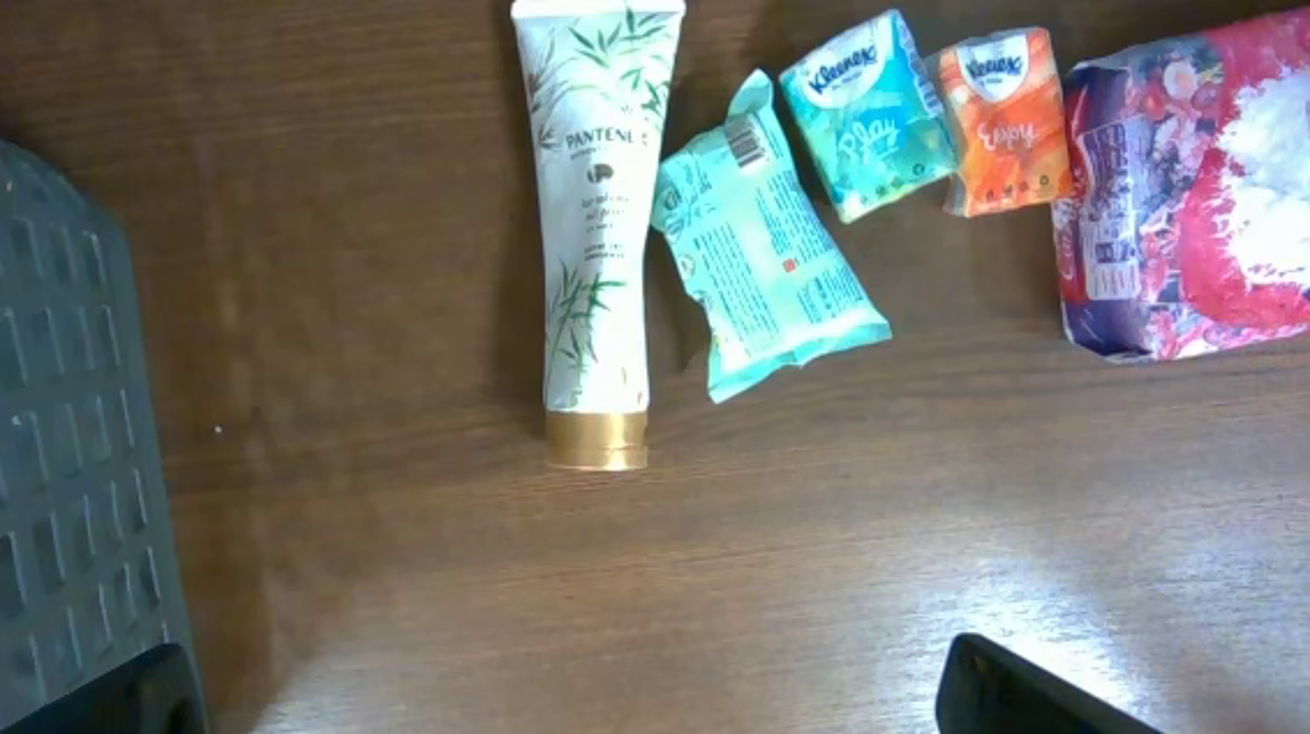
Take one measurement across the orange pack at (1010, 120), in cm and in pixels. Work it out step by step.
Physical size: about 4.9 cm
Endpoints: (950, 126), (1062, 116)
Size in the image = sqrt((1062 - 950)^2 + (126 - 116)^2) = 112 px
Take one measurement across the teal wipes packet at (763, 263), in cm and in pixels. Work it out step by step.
Physical size: about 11.2 cm
Endpoints: (713, 130), (801, 365)
Size in the image = sqrt((801 - 713)^2 + (365 - 130)^2) = 251 px
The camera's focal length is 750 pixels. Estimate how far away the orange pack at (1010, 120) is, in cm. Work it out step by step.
Depth = focal length * physical size / size in the image = 750 * 4.9 / 112 = 32.8 cm
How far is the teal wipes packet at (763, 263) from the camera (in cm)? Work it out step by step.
Depth = focal length * physical size / size in the image = 750 * 11.2 / 251 = 33.5 cm
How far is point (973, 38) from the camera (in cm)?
35.0
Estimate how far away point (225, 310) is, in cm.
36.8
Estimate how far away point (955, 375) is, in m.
0.375
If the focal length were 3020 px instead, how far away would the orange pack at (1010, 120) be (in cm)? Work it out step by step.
Depth = focal length * physical size / size in the image = 3020 * 4.9 / 112 = 132.1 cm
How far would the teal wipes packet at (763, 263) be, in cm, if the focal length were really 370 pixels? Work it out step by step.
Depth = focal length * physical size / size in the image = 370 * 11.2 / 251 = 16.5 cm
